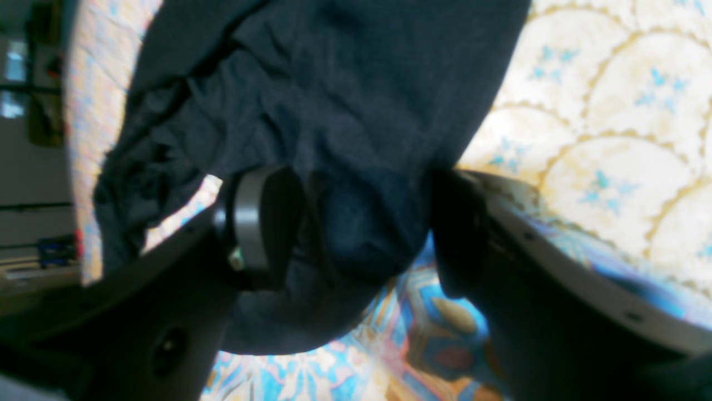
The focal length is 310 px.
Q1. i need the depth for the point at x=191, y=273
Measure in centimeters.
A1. ~7.3 centimeters

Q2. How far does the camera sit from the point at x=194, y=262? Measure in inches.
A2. ~2.9 inches

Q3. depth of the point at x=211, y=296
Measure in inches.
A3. ~3.2 inches

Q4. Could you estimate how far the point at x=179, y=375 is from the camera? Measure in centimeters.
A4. ~6.9 centimeters

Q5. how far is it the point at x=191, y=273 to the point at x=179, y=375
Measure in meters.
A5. ~0.023 meters

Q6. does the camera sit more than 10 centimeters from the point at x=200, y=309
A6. no

